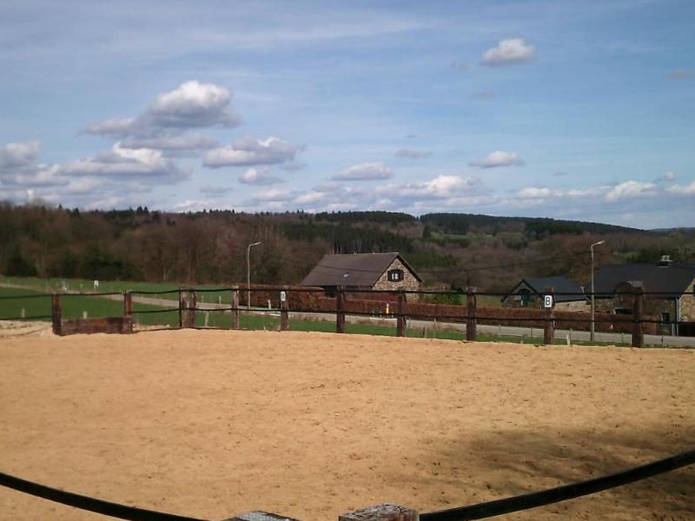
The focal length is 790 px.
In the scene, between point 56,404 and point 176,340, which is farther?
point 176,340

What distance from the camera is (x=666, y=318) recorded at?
1999 inches

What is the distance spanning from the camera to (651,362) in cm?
1146

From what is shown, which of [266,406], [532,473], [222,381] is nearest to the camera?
[532,473]

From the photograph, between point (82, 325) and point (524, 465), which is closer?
point (524, 465)

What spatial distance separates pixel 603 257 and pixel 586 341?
130 ft

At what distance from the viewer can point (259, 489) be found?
6.81m

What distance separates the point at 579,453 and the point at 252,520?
6.34 m

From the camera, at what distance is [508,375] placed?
1140cm

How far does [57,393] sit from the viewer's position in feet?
38.8

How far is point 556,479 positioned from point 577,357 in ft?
18.8

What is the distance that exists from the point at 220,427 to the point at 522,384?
4174 mm

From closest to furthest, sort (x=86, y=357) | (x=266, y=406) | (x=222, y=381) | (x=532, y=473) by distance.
(x=532, y=473) → (x=266, y=406) → (x=222, y=381) → (x=86, y=357)

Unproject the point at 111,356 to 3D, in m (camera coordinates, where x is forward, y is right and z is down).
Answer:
(15.16, -4.49, 1.83)

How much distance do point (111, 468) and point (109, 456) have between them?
50cm

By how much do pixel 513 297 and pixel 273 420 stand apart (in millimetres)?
56735

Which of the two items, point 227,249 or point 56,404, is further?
point 227,249

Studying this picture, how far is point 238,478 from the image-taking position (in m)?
7.20

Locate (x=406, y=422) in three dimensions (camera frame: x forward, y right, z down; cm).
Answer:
(914, 68, 189)

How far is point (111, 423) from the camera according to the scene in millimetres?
9792

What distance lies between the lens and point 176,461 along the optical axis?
7.95 meters

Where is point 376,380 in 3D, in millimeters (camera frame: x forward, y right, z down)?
(11708, 437, 1782)

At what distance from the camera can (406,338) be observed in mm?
15586
